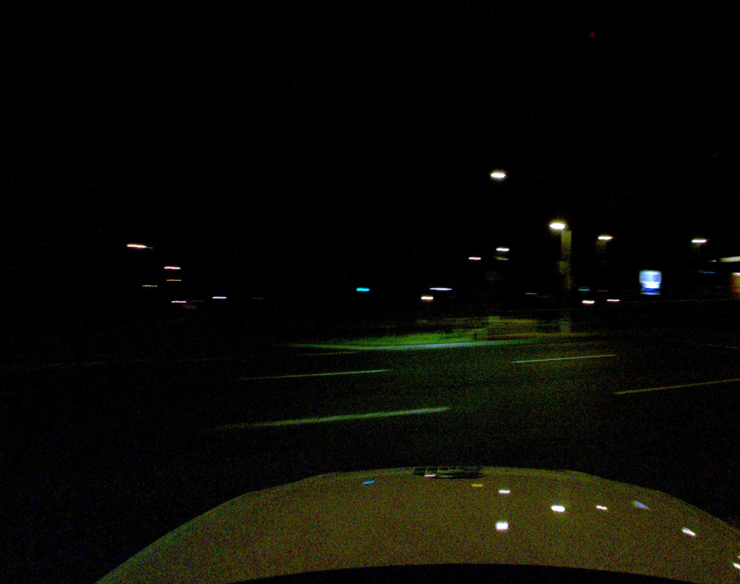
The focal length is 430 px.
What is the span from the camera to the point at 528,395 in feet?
20.8

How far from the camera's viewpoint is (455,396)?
21.7ft

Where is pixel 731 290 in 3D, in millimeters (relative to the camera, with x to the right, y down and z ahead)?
(26809, -133, 28289)

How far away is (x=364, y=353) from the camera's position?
37.6 feet

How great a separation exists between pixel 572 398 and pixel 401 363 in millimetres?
4297

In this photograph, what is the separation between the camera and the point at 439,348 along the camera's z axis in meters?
11.9

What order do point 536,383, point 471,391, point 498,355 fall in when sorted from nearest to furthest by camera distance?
point 471,391, point 536,383, point 498,355

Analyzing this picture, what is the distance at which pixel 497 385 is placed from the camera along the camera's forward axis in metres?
7.14

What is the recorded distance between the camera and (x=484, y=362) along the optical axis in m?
9.41

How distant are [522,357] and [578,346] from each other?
2.77m

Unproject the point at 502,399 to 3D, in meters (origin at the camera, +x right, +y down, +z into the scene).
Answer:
(1.98, 1.61, 6.24)

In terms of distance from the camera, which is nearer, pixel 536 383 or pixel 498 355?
pixel 536 383

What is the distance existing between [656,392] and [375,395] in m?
4.50

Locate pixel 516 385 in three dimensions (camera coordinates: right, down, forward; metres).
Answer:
(2.52, 1.61, 7.15)

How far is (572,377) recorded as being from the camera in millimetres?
7604

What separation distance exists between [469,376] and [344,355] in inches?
159

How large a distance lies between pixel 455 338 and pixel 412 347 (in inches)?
61.6

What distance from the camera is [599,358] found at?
9.49 meters

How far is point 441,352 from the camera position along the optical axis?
1110 centimetres

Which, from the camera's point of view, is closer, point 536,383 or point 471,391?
point 471,391

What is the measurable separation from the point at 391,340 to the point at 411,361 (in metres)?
2.88

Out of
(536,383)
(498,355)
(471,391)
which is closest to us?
(471,391)
